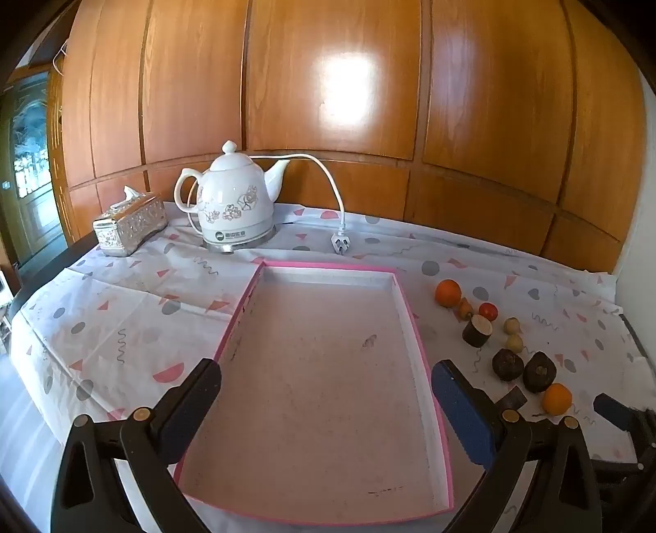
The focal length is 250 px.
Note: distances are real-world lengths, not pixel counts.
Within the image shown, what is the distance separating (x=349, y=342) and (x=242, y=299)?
12.7cm

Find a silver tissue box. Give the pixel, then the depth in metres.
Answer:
(129, 225), 0.417 metres

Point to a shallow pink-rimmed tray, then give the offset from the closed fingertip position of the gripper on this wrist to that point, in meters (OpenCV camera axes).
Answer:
(324, 266), offset (-0.002, -0.061, 0.217)

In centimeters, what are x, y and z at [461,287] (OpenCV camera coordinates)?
(22.4, 0.3, 37.5)

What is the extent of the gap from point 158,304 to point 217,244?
0.170 meters

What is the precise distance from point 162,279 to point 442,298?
0.435 meters

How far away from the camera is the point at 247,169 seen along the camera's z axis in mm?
394

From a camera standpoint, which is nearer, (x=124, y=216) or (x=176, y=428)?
(x=176, y=428)

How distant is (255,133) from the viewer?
1.569ft

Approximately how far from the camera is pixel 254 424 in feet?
0.592

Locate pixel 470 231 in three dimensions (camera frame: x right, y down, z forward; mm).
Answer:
(330, -122, 498)

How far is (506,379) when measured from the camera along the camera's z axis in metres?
0.217

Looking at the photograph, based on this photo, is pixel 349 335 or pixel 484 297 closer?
pixel 349 335

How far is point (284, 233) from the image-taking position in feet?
1.629

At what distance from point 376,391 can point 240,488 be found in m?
0.147

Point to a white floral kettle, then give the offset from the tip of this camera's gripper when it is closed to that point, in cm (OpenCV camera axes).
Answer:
(235,205), offset (-15.2, -17.1, 26.2)

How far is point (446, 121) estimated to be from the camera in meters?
0.383

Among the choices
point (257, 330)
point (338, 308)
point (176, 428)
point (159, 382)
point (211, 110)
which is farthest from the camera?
point (211, 110)

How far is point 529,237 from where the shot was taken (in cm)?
45.8

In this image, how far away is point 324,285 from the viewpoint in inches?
13.80
